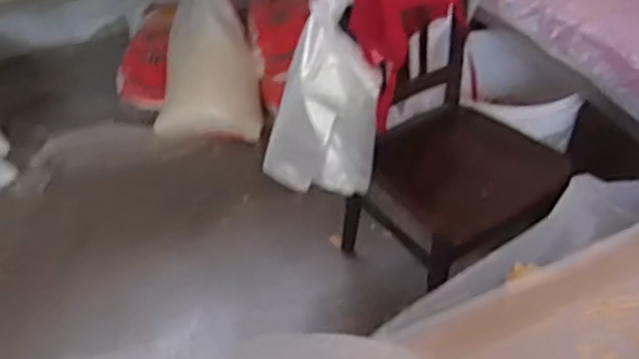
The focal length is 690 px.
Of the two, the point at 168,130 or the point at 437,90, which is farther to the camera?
the point at 168,130

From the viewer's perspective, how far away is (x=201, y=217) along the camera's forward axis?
217.7cm

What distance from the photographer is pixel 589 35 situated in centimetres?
179.1

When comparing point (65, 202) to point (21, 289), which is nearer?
point (21, 289)

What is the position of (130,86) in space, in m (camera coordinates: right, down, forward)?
(-0.704, -0.345, 2.588)

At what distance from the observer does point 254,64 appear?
244.9 cm

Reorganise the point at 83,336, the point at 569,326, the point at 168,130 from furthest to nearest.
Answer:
the point at 168,130 > the point at 83,336 > the point at 569,326

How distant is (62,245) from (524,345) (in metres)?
1.425

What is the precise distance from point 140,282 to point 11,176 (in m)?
0.629

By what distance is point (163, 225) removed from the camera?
2151mm

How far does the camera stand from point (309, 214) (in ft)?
7.064

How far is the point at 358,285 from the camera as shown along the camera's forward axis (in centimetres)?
195.2

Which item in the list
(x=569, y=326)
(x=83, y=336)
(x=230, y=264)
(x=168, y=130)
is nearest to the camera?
(x=569, y=326)

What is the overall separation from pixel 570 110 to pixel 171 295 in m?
1.262

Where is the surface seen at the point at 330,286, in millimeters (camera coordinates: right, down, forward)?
(30, 305, 1974)

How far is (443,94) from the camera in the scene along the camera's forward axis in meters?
1.916

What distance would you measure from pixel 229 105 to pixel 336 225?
2.086 feet

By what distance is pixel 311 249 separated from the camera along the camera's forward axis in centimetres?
208.1

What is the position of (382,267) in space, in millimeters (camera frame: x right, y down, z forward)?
(178, 251, 1973)

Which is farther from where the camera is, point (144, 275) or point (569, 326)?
point (144, 275)

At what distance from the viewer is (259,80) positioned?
2.464 m

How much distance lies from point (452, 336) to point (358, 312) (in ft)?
2.089

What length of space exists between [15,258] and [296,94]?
104.6 centimetres
